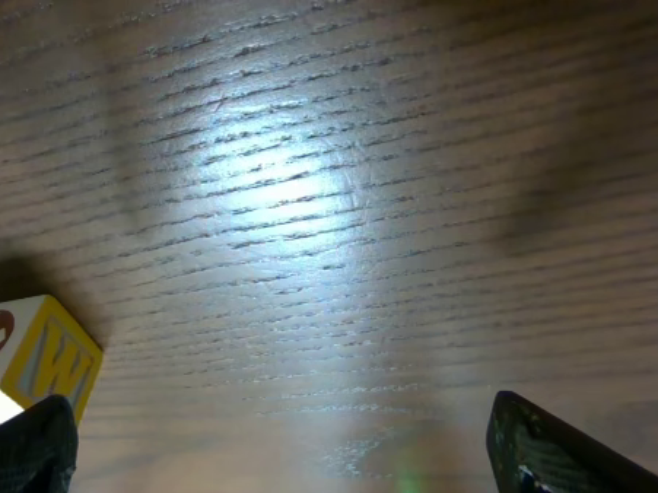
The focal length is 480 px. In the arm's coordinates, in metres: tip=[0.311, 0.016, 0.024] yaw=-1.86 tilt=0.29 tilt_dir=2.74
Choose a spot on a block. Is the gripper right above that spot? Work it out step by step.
Block: at (16, 355)
Going straight down, the gripper lands at: (278, 301)
Offset right in the image ~ -0.061 m
Offset up in the image ~ -0.001 m
Image right, in the arm's axes = (cos(yaw), sin(yaw)) = (cos(-1.86), sin(-1.86)) = (-0.285, -0.958)
Image up, in the arm's axes = (-sin(yaw), cos(yaw)) = (0.958, -0.285)
Move = offset right * image right + offset up * image up = -0.061 * (-0.285, -0.958) + (-0.001) * (0.958, -0.285) = (0.016, 0.059) m
New position = tip + move = (0.311, 0.016) + (0.016, 0.059) = (0.327, 0.075) m
Distance to move = sqrt(0.016**2 + 0.059**2) = 0.061 m
Lined up (within 0.02 m)? 0.061 >= 0.02, so no
